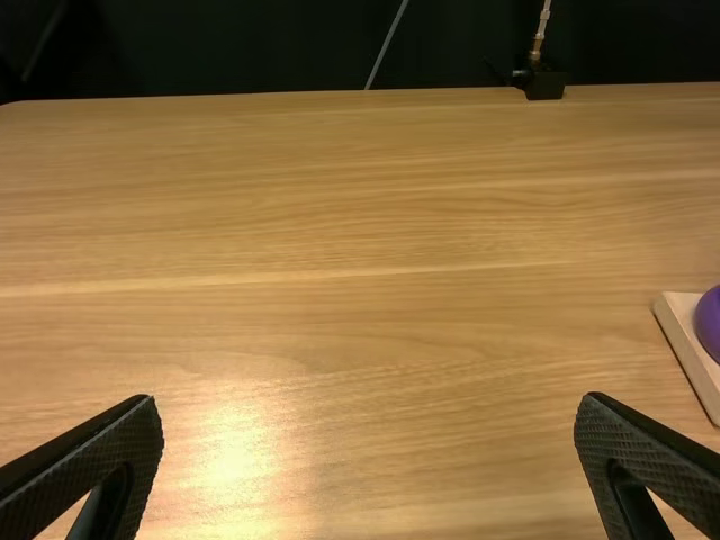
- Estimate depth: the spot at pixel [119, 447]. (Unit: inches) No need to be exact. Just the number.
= 3
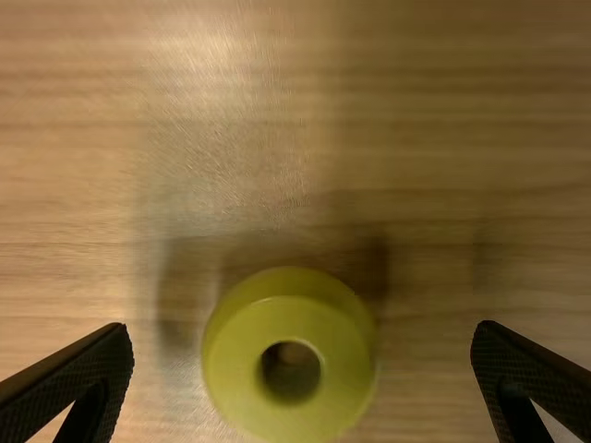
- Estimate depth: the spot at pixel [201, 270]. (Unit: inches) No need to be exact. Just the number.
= 4
